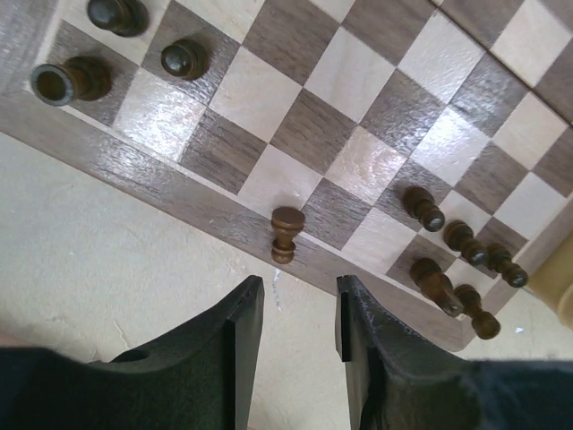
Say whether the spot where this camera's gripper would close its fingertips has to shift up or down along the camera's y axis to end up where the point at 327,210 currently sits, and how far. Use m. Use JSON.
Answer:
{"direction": "up", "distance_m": 0.028}

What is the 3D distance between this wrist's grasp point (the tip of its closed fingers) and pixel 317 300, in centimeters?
10.2

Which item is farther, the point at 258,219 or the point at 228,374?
the point at 258,219

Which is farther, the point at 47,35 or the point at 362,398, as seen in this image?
the point at 47,35

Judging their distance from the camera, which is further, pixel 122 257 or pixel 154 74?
pixel 122 257

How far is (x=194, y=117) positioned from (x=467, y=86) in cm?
12.5

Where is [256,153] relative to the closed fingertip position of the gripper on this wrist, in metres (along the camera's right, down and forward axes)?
(-0.021, -0.055, 0.033)

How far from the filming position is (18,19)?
0.157 m

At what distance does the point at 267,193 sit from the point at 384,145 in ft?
0.200

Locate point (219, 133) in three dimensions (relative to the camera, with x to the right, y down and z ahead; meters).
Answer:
(-0.029, -0.036, 0.176)

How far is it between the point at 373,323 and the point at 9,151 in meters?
0.199

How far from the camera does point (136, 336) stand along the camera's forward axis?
0.817 feet

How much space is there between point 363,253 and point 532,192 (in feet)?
0.318

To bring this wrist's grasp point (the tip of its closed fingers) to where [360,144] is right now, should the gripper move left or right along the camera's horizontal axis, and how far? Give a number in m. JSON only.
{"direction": "right", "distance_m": 0.028}

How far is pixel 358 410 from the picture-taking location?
85 millimetres

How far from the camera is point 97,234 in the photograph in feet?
0.723

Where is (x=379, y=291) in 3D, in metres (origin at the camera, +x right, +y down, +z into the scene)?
(0.053, 0.044, 0.215)

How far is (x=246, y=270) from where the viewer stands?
0.234 metres

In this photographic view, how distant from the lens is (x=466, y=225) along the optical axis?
19.5 cm

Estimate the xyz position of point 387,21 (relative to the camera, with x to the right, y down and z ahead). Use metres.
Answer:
(0.043, -0.082, 0.159)

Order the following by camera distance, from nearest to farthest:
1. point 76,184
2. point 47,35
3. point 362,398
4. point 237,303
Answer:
1. point 362,398
2. point 237,303
3. point 47,35
4. point 76,184

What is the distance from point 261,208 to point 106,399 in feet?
0.479

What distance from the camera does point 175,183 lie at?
0.185 metres

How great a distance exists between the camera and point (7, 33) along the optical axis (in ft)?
0.519

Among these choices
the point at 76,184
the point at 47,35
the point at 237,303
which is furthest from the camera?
the point at 76,184

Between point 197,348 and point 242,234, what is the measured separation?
0.119 m

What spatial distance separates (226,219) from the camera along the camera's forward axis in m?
0.193
